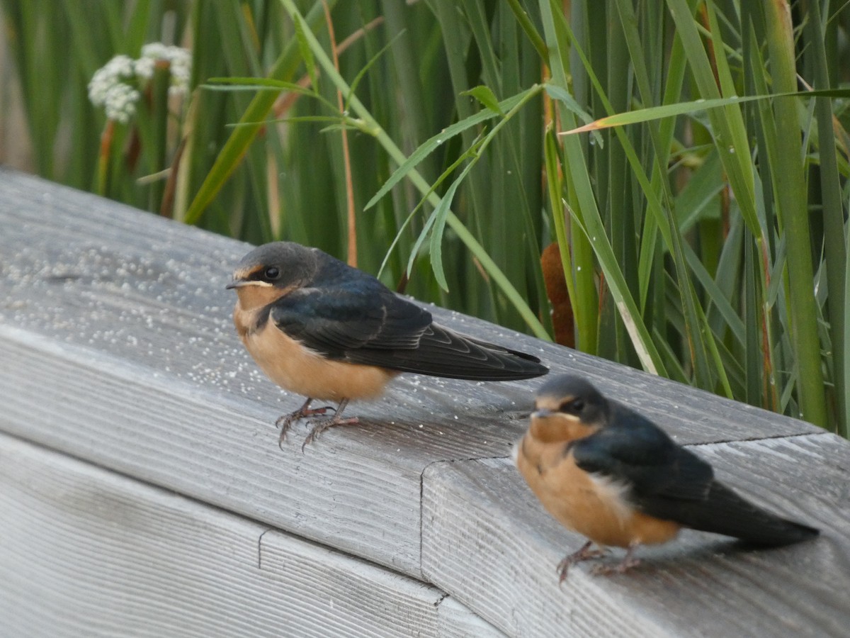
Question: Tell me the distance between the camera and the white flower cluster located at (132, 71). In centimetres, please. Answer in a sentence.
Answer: Its depth is about 91 centimeters.

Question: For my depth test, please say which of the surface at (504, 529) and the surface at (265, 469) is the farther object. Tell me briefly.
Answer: Probably the surface at (265, 469).

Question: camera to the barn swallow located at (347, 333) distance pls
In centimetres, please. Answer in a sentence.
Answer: It's about 69 centimeters away.

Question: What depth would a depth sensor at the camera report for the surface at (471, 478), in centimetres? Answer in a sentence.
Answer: I'd say 58 centimeters.

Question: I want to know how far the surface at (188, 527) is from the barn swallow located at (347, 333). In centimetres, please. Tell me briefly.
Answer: About 10 centimeters, straight-line.

